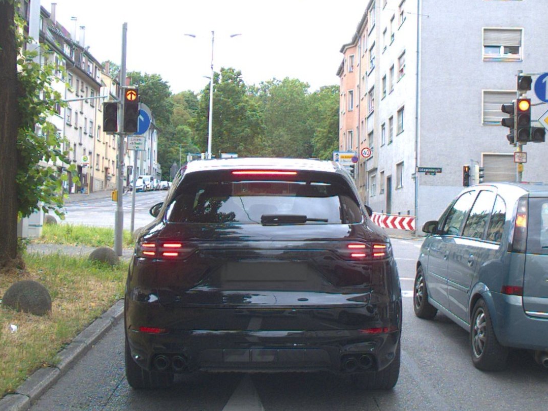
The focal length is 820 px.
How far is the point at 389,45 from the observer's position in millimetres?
44790

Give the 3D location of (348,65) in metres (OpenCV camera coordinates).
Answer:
(5.93, -10.66, 65.15)

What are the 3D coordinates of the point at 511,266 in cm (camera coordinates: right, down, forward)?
(194, 48, 674)

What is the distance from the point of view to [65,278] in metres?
10.1

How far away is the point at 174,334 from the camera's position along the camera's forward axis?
5217mm

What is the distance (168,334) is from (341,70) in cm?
6352

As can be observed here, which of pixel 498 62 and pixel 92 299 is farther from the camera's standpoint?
pixel 498 62

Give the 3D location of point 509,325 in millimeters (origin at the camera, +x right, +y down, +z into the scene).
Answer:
(1928, 936, 6760)

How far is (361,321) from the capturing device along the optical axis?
208 inches

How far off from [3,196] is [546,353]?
6554 millimetres

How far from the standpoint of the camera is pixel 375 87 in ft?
166

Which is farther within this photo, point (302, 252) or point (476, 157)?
point (476, 157)

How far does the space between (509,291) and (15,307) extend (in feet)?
14.8

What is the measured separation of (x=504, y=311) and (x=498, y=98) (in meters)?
31.5

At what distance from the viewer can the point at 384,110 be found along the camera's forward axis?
46.5m

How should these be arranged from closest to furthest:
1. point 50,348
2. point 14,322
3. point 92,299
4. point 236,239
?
point 236,239, point 50,348, point 14,322, point 92,299

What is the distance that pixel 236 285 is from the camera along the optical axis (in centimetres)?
511

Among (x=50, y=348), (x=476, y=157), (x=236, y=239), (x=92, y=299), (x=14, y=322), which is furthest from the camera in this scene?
(x=476, y=157)

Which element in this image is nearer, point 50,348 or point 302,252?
point 302,252

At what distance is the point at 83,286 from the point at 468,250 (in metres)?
4.68

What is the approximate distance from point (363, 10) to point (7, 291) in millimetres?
47576

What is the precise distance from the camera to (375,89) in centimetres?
5068

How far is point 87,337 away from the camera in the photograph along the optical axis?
7.03m
